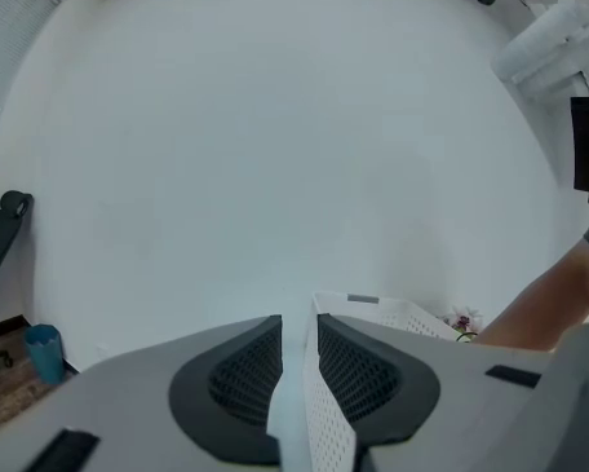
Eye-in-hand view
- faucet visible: NO
